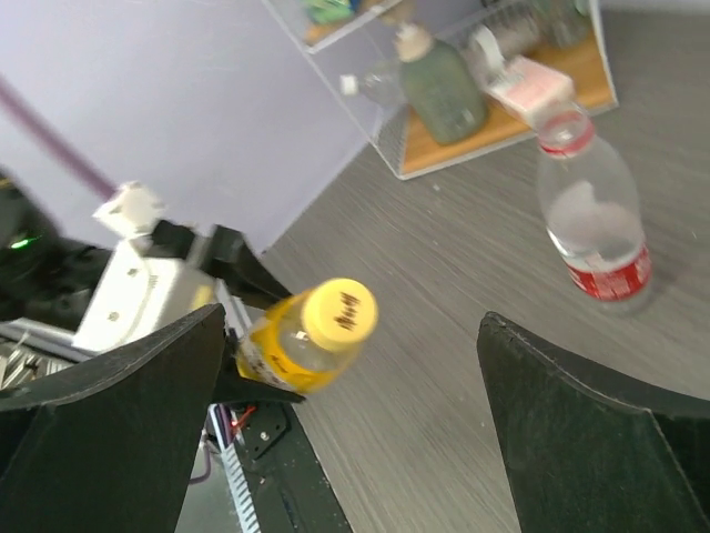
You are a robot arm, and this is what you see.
camera depth of the point at (159, 238) (cm) ... 19
camera depth of the point at (251, 126) (cm) ... 74
camera depth of the point at (549, 146) (cm) ... 26
camera depth of the point at (535, 354) (cm) ... 10
camera depth of the point at (266, 239) (cm) ... 87
camera depth of the point at (125, 514) (cm) ... 9
the point at (317, 331) z distance from camera (cm) ... 19
